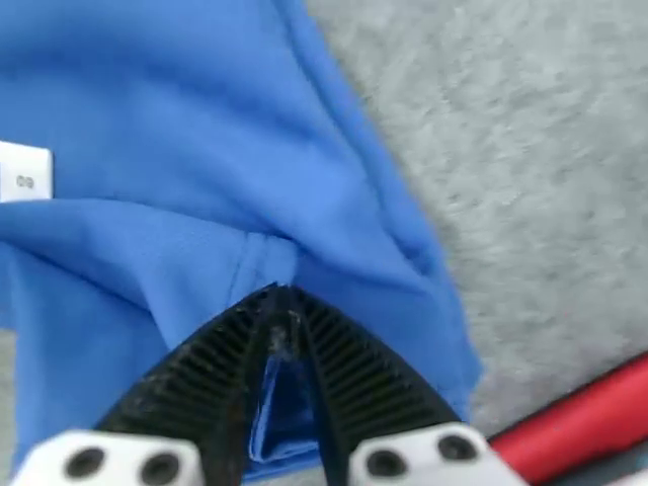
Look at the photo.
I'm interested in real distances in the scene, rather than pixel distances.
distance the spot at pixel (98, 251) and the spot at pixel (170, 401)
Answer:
0.082 meters
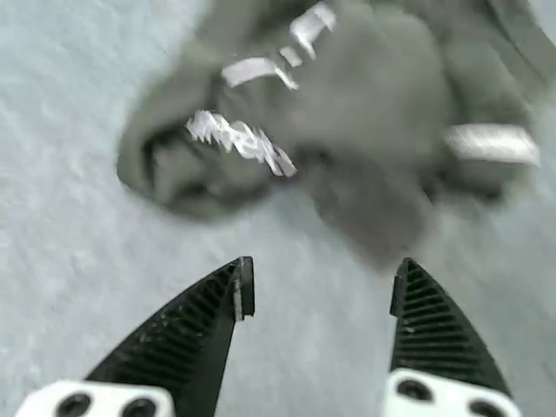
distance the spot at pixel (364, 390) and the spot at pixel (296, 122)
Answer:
0.168 meters
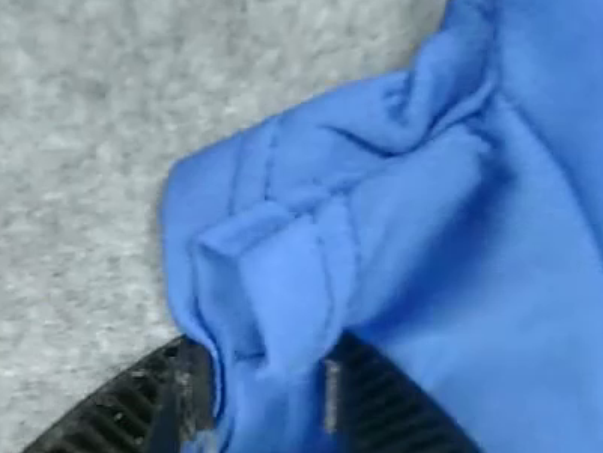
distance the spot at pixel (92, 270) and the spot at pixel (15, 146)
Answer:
0.023 meters
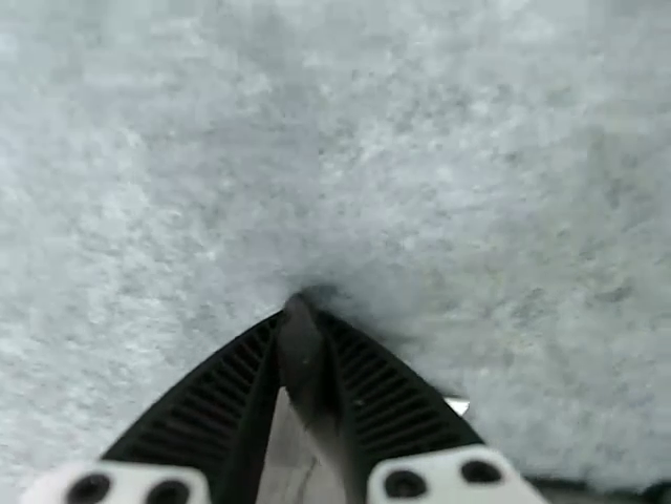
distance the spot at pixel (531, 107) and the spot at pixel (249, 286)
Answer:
0.074 meters
